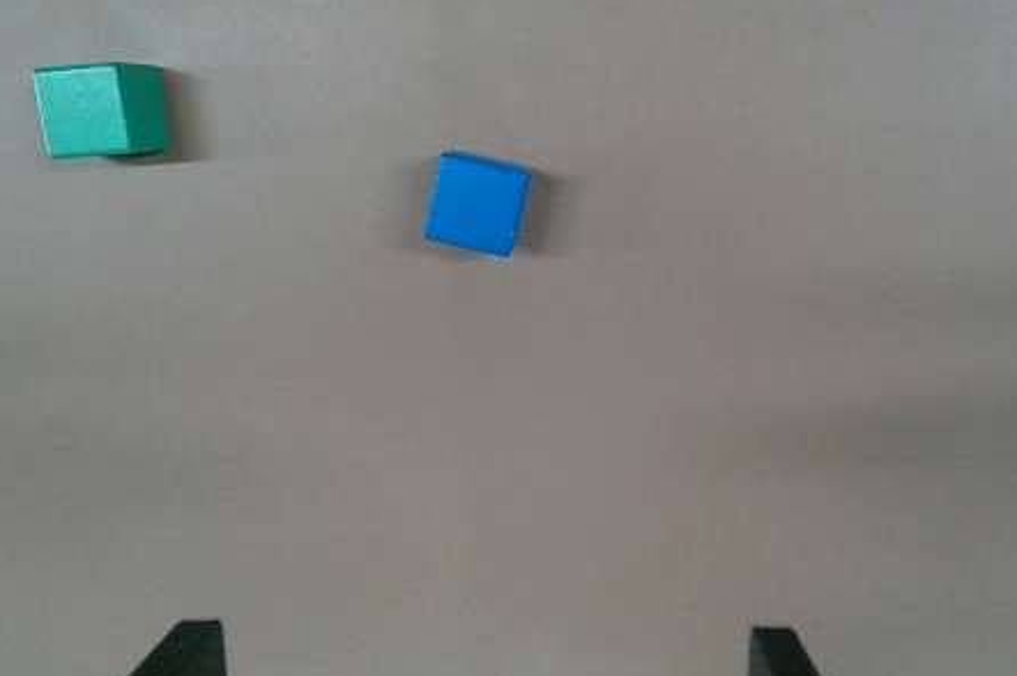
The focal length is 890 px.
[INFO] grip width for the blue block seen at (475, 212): 5.0 cm
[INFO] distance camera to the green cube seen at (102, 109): 49.5 cm
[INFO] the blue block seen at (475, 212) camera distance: 49.7 cm
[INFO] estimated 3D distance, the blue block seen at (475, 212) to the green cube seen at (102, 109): 21.7 cm
